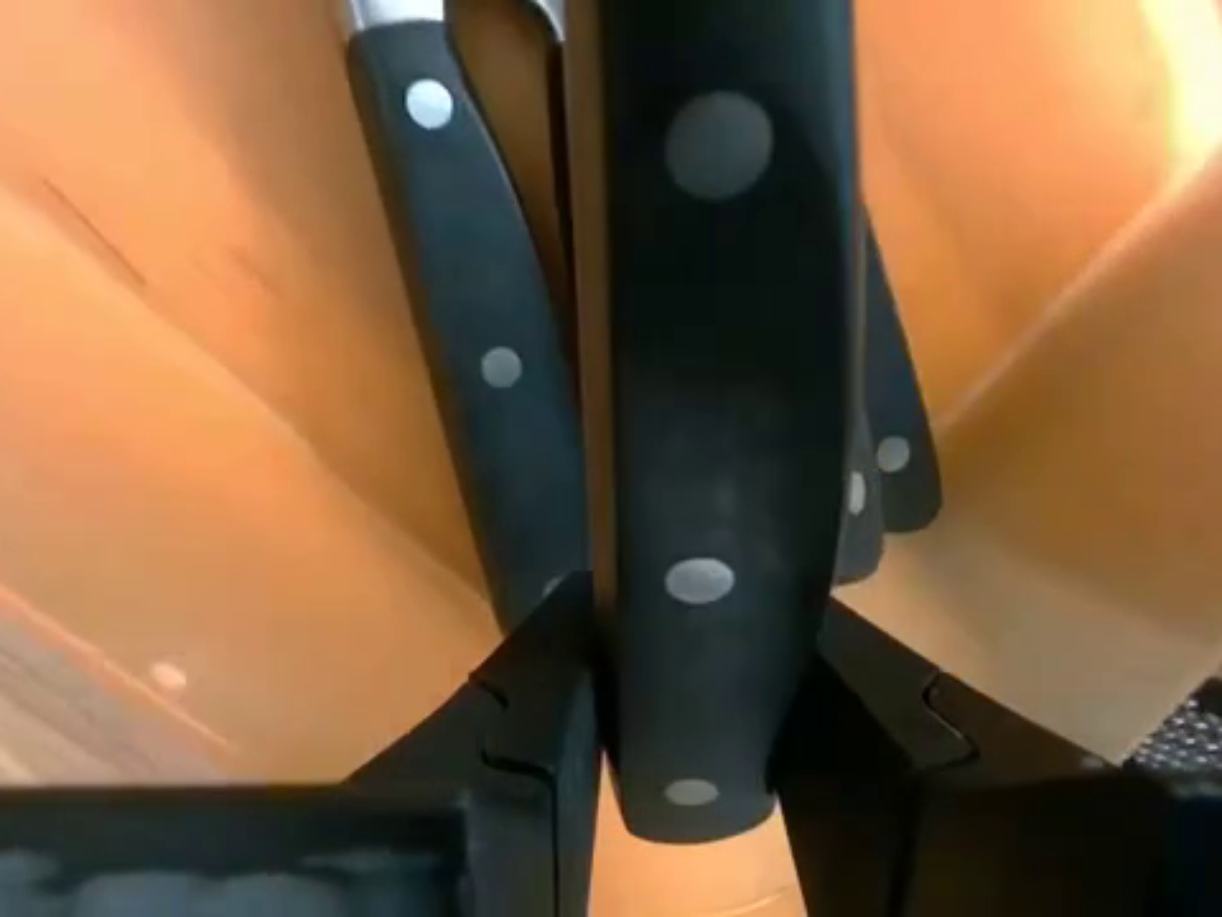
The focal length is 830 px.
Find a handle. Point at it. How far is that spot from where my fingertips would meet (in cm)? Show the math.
Where the fingertips would meet: pixel (689, 602), depth ≈ 10.9 cm
Handle: pixel (477, 284), depth ≈ 11.2 cm
Ahead = object depth - fingertip depth = 11.2 - 10.9 = 0.3 cm
Right of the fingertips ≈ -2.9 cm
Down from the fingertips ≈ -4.3 cm
Straight-line distance = √(ahead² + right² + down²) = √(0.3² + (-2.9)² + (-4.3)²) = 5.2 cm
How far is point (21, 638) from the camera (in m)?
0.13
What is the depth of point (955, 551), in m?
0.16
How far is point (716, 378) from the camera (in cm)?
5.9
